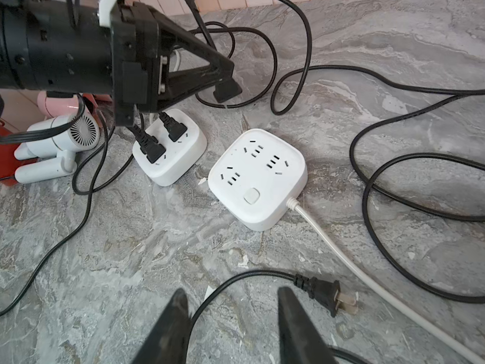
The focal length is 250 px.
Prompt: Is the empty white power strip near column 257, row 173 positioned less than 10 cm from the arm's fingertips?
A: No
B: Yes
Response: A: No

